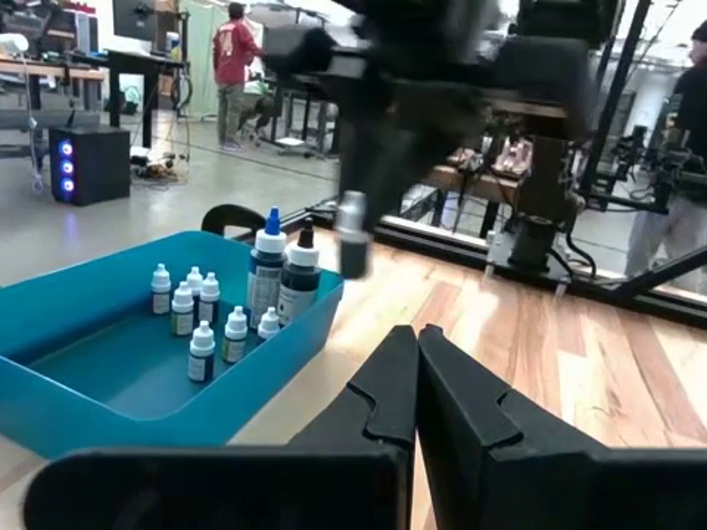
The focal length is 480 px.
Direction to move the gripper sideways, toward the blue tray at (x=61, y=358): left.
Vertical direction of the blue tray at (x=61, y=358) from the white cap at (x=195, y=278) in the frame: down
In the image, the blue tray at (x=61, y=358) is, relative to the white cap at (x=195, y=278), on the left.
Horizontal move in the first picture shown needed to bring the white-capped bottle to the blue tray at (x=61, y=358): left.
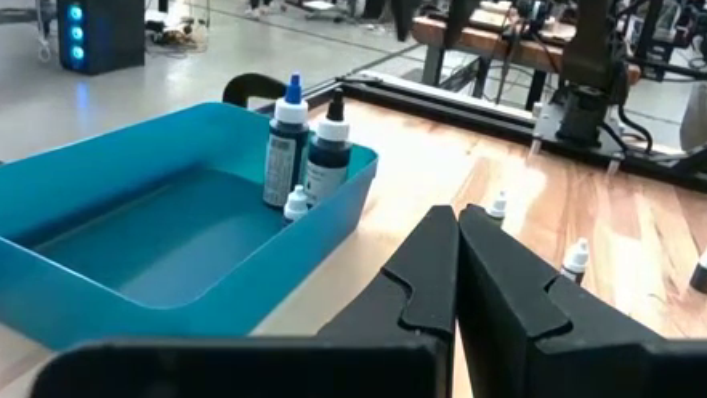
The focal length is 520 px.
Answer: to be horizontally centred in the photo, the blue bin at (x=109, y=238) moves right.
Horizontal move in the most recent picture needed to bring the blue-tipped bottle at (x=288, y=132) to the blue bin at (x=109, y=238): left.
